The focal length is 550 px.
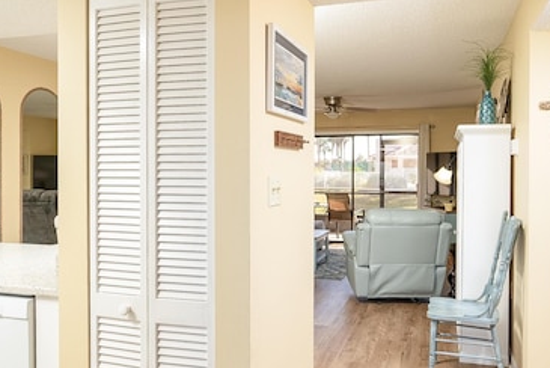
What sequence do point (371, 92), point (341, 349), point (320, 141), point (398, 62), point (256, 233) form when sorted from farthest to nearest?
1. point (320, 141)
2. point (371, 92)
3. point (398, 62)
4. point (341, 349)
5. point (256, 233)

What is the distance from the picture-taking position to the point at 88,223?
1991 mm

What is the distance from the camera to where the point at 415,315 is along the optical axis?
5249mm

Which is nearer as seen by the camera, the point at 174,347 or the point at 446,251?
the point at 174,347

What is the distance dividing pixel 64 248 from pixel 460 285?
289 cm

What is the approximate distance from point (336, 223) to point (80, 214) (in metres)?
8.88

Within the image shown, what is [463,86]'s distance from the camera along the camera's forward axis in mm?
6947

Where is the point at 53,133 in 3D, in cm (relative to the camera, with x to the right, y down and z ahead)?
(-188, -43, 461)

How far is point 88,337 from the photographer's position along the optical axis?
1.99m

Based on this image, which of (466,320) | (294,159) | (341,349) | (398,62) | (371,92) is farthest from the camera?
(371,92)

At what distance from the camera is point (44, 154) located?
4563mm

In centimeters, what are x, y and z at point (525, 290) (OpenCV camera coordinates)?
(146, 62, 323)

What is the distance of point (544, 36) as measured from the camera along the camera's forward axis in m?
3.12

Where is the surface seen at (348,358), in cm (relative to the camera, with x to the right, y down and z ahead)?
(54, 129, 402)

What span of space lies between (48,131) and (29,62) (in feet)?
2.06

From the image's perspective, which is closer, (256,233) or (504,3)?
(256,233)

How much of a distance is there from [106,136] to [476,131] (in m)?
2.72

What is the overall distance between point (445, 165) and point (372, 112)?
1484 mm

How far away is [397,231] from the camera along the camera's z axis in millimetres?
5413

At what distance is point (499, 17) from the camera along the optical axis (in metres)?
3.92

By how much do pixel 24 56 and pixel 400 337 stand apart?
3.94 metres

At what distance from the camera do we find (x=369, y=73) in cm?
587

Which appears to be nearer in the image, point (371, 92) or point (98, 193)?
point (98, 193)
